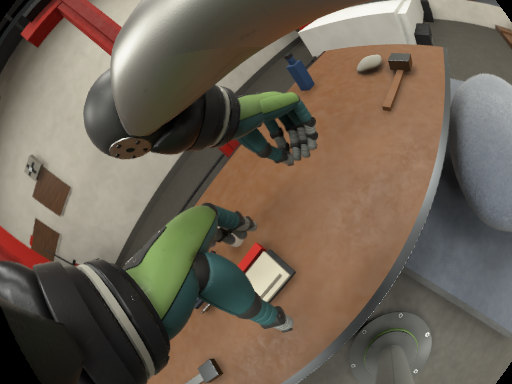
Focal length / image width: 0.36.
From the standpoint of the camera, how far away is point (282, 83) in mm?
3367

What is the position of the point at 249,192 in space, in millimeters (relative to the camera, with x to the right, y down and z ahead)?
(-28, 2, 793)

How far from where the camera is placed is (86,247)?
11.114 ft

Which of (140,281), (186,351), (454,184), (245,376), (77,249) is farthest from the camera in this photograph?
(77,249)

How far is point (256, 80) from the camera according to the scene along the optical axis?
4.522 m

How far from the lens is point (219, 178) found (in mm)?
1015

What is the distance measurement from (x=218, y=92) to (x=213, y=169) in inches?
120.18

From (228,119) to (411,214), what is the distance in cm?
48.6

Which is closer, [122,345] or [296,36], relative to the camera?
[122,345]

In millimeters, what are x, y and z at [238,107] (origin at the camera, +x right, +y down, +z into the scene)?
(-15, -71, 143)

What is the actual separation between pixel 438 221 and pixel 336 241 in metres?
0.850

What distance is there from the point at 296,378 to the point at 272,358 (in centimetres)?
9.4

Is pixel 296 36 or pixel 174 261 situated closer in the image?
pixel 174 261

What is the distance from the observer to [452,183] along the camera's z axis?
0.682 meters

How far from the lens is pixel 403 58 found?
1.640ft

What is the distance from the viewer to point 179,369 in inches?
18.89

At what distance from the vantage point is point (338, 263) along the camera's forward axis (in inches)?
16.72

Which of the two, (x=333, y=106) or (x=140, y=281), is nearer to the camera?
(x=140, y=281)

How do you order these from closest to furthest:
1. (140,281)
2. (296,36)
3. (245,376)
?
(140,281)
(245,376)
(296,36)

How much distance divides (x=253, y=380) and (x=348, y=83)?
1.291m

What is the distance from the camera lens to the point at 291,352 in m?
0.352

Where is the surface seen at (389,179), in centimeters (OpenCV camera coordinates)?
(38.7, -3.6, 43.9)

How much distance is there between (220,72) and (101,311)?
105 mm
